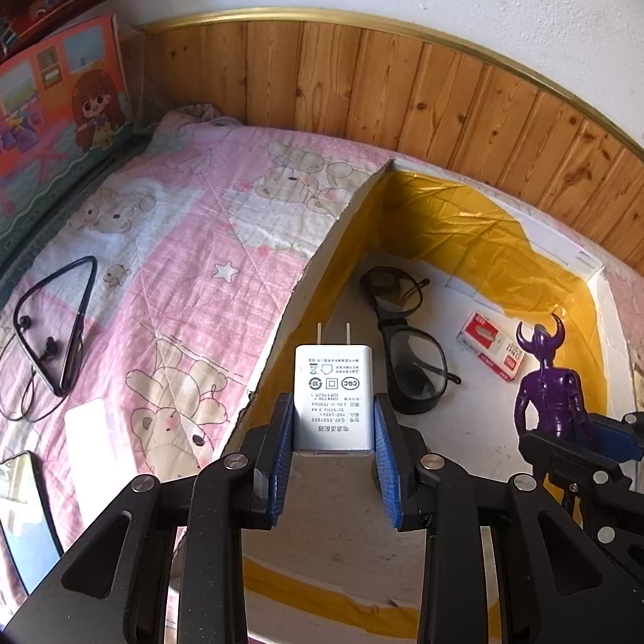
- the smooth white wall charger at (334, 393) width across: 2.9 cm
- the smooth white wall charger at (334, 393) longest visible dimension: 4.2 cm
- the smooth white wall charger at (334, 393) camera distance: 11.4 cm
